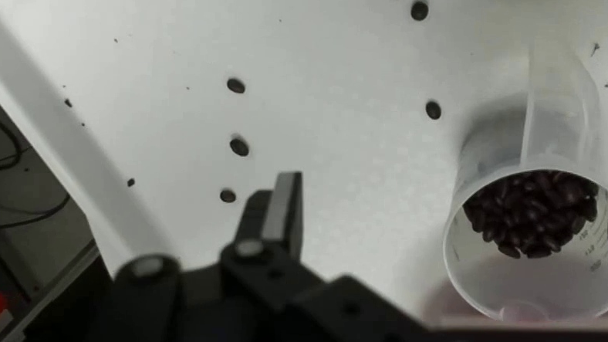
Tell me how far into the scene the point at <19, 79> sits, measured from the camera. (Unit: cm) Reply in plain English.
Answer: 37.3 centimetres.
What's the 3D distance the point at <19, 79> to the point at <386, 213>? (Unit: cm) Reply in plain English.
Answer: 24.9 centimetres or so.
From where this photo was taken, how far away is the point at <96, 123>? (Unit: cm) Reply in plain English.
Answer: 38.3 centimetres.
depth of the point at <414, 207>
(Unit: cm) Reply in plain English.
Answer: About 34.9 centimetres from the camera.
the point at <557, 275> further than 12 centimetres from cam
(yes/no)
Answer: yes
